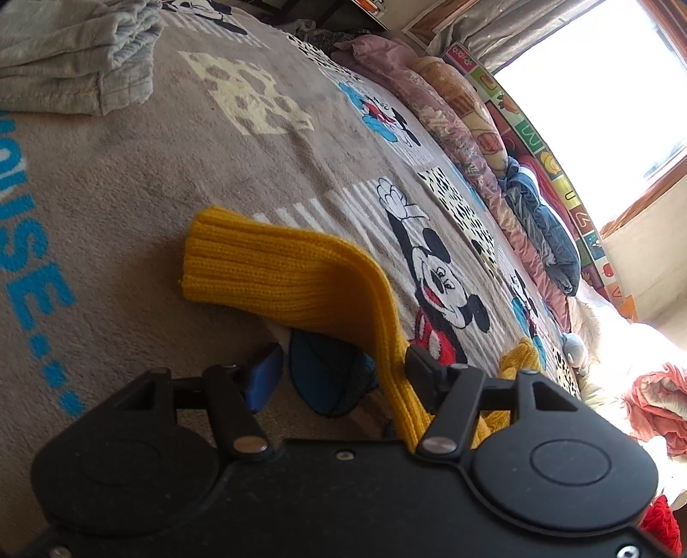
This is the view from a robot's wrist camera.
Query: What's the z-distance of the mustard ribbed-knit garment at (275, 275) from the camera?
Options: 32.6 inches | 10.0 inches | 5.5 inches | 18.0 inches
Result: 5.5 inches
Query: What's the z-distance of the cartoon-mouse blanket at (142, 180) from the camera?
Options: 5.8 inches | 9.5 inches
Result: 5.8 inches
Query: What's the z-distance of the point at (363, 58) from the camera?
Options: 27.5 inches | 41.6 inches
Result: 41.6 inches
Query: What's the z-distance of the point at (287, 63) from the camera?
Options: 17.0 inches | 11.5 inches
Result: 17.0 inches
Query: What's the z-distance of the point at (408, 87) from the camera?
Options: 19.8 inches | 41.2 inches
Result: 41.2 inches
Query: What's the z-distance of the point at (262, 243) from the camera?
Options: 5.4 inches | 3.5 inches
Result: 5.4 inches
